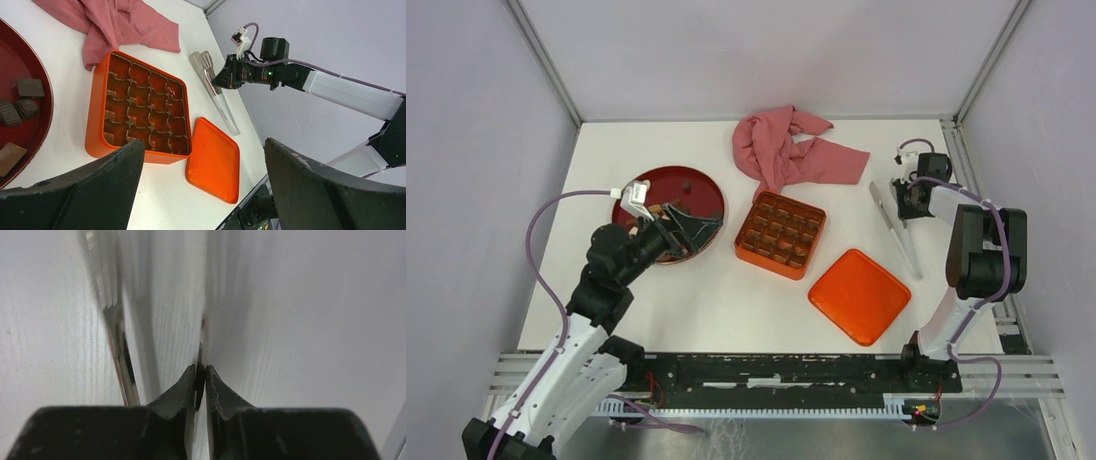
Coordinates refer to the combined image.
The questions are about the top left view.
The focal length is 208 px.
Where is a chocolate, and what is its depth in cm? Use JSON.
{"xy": [26, 107], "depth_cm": 26.8}
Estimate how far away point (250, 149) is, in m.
0.722
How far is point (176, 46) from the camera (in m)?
0.603
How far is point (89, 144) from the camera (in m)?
0.314
